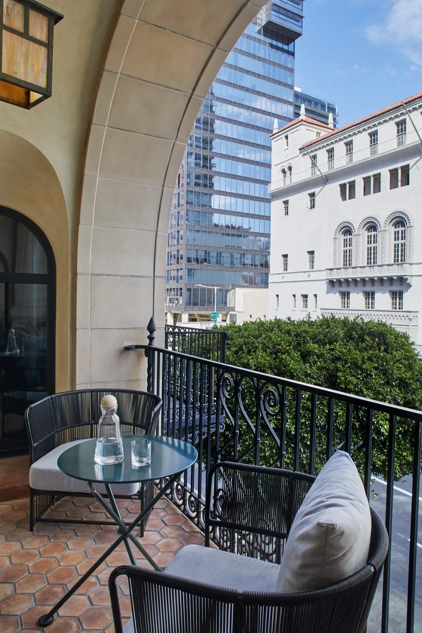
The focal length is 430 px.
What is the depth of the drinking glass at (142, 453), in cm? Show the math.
Edges: (140, 438), (140, 467)
Physical span ≈ 12.7 cm
Span in the image = 467 − 438 = 29 px
Depth = focal length × physical span / span in the image = 430 × 12.7 / 29 = 188.3 cm
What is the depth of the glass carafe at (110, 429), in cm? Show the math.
Edges: (109, 395), (109, 464)
Physical span ≈ 32.1 cm
Span in the image = 464 − 395 = 69 px
Depth = focal length × physical span / span in the image = 430 × 32.1 / 69 = 200.0 cm
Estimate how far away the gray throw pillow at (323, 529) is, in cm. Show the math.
Edges: (343, 451), (309, 589)
Physical span ≈ 31.2 cm
Span in the image = √((343 − 309)² + (589 − 451)²) = 142 px
Depth = focal length × physical span / span in the image = 430 × 31.2 / 142 = 94.5 cm
